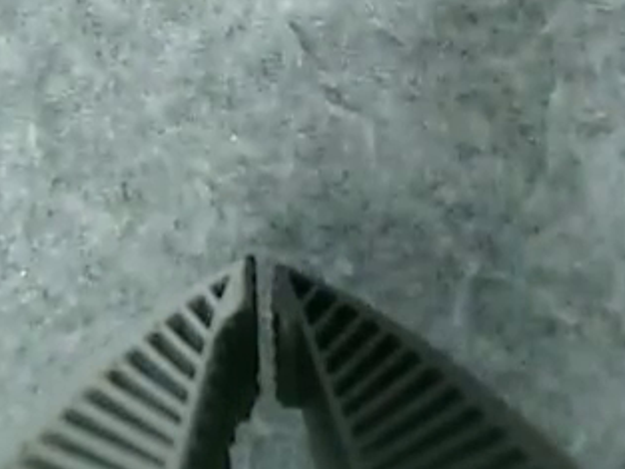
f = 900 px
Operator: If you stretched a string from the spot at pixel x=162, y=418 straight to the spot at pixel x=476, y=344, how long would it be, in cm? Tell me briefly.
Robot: approx 7.2 centimetres
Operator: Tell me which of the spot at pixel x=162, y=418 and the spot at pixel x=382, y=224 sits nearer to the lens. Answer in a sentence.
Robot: The spot at pixel x=162, y=418 is closer.
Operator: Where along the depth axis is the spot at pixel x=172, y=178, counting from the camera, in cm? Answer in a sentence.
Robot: I'd say 16.1 centimetres.
